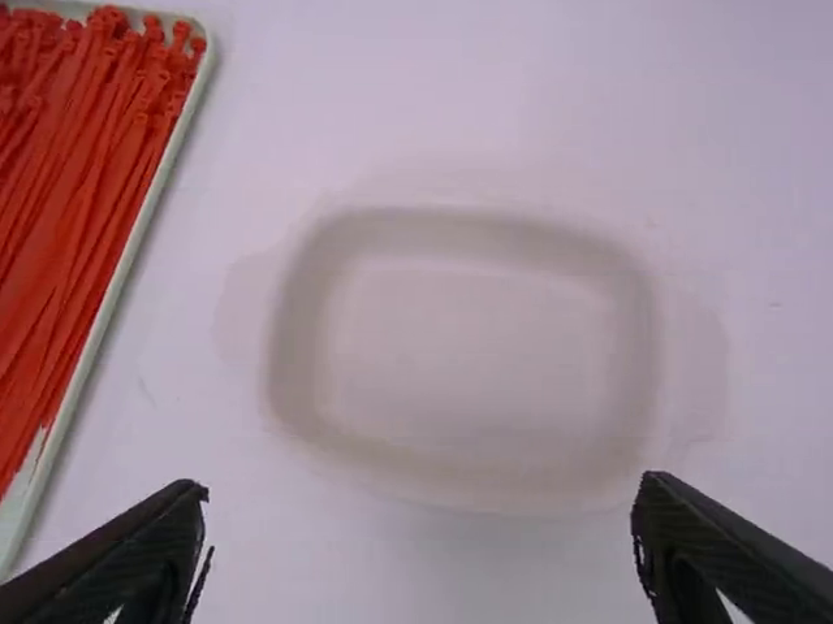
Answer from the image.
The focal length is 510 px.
the tray at (42, 451) axial distance ahead of gripper: 14 centimetres
the tray at (42, 451) left or right of hand: left
